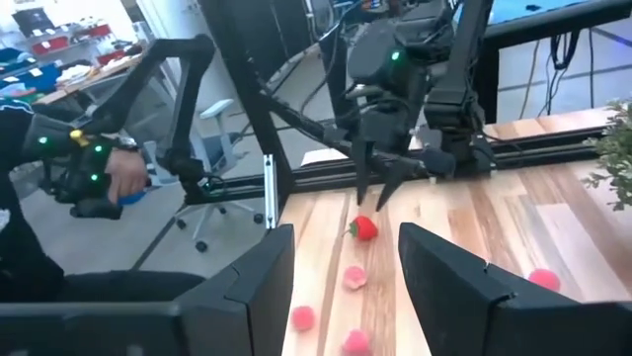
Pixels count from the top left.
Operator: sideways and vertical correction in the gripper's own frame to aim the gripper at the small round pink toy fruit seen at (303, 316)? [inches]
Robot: The gripper should go 1.2 inches to the left and 10.7 inches down.
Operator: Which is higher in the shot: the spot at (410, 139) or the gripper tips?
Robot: In the shot, the spot at (410, 139) appears higher than the gripper tips.
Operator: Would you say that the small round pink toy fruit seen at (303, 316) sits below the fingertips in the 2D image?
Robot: Yes.
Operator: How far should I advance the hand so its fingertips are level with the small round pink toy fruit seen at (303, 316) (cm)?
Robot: 24.7 centimetres forward.
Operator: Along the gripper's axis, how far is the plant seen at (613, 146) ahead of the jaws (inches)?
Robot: Roughly 10.2 inches.
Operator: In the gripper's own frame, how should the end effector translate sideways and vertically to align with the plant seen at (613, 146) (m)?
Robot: The alignment correction needed for the plant seen at (613, 146) in the gripper's own frame is 0.328 metres to the right and 0.036 metres down.
